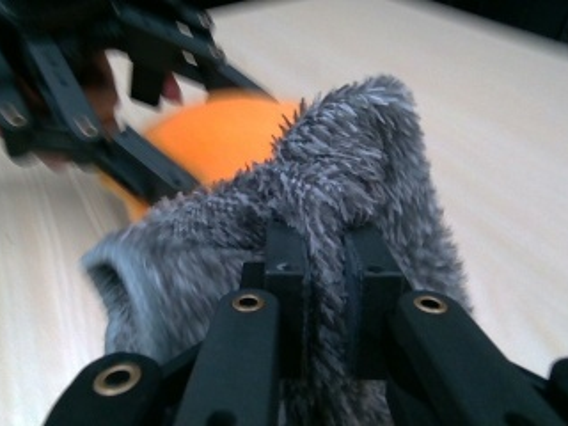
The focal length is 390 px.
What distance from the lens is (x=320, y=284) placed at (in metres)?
0.085

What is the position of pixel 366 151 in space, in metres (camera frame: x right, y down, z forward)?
(0.020, -0.015, 0.096)

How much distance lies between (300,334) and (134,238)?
0.047 meters

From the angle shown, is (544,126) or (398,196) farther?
(544,126)

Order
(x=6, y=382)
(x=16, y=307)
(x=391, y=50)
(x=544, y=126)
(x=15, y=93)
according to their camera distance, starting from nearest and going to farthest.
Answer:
(x=15, y=93), (x=6, y=382), (x=16, y=307), (x=544, y=126), (x=391, y=50)

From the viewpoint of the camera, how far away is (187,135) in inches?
5.77

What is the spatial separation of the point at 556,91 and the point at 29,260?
1.510ft

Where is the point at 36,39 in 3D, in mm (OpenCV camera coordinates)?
(-95, -66, 145)

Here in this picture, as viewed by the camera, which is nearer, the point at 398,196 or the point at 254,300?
the point at 254,300

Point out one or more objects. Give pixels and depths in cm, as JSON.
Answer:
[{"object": "orange ball", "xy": [213, 134], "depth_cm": 13.9}, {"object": "grey fur", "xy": [347, 167], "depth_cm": 9.4}]

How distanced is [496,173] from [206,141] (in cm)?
23.2

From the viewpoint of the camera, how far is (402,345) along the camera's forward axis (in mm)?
65

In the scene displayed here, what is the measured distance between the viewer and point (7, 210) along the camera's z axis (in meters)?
0.257

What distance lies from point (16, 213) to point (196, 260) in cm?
22.8

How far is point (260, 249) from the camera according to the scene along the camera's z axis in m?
0.096

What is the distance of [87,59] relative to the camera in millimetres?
181

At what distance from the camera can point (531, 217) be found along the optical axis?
0.821 feet

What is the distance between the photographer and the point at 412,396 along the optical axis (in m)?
0.062
